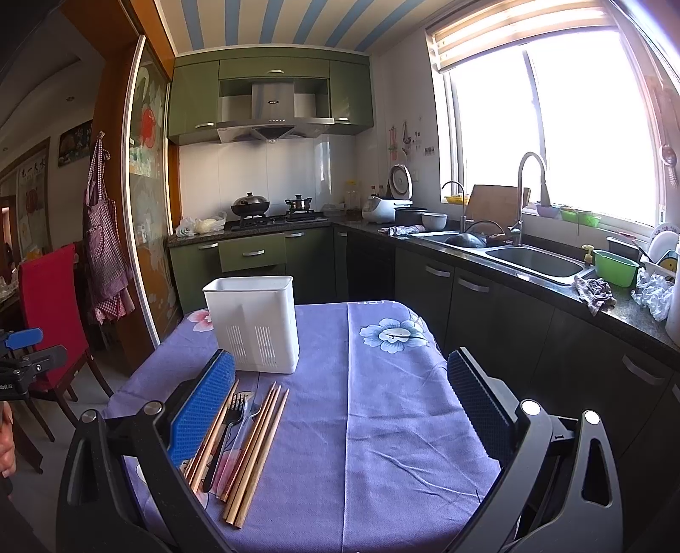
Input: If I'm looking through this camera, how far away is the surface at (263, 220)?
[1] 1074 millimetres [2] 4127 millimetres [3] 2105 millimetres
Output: 3
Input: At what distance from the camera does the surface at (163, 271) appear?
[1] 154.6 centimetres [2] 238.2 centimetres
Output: 1
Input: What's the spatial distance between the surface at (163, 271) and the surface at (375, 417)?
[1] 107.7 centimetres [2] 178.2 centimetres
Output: 2
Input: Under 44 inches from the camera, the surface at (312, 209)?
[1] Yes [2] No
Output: 2
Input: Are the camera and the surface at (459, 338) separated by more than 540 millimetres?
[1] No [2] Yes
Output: 2
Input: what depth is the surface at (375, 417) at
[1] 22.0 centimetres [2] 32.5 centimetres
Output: 2
